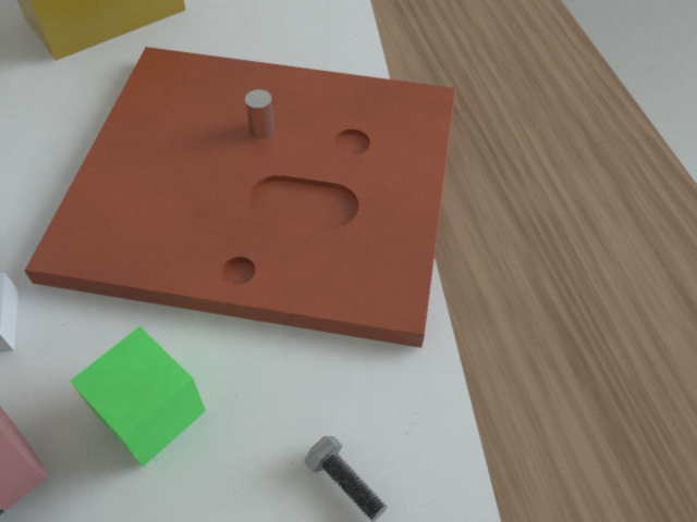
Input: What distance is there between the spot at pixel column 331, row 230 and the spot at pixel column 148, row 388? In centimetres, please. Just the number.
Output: 10.6
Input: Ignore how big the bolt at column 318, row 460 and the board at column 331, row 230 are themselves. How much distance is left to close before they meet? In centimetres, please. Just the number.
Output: 4.5
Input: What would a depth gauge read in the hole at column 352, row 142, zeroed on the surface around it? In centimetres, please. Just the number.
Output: 0.3
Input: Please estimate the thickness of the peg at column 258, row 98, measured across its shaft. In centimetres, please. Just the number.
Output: 1.2
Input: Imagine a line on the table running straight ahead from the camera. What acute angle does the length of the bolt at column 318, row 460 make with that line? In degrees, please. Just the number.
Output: 45
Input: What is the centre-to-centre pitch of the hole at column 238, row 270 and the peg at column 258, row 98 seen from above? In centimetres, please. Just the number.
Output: 8.2
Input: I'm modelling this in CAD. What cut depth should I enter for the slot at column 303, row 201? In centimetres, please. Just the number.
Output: 0.4
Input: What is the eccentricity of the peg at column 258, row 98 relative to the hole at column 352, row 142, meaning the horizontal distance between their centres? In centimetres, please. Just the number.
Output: 4.4
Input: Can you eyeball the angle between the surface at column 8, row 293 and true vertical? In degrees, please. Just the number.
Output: 2
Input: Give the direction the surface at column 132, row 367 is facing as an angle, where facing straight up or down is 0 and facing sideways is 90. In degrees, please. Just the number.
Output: 0
